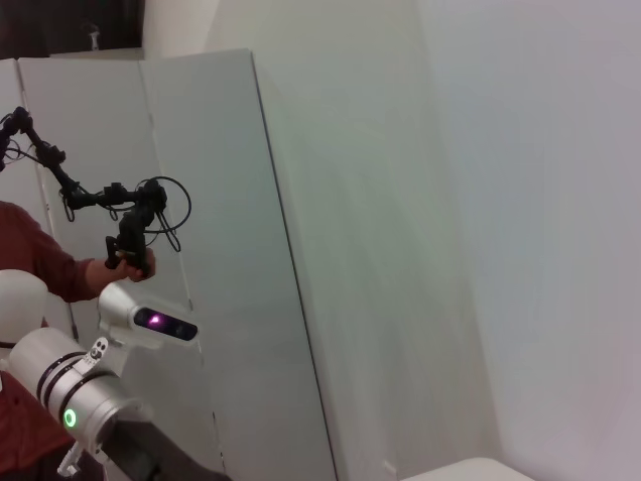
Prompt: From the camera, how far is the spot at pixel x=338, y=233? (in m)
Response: ~1.677 metres.

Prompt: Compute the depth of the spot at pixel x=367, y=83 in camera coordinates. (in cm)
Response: ~133.5 centimetres.

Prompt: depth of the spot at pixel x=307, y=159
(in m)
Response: ~1.808 metres.

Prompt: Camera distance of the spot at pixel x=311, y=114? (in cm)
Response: ~171.0 centimetres.

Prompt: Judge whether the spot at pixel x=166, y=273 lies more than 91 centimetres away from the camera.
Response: Yes.

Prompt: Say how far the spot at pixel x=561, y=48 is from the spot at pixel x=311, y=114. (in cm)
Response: ~116.4 centimetres.

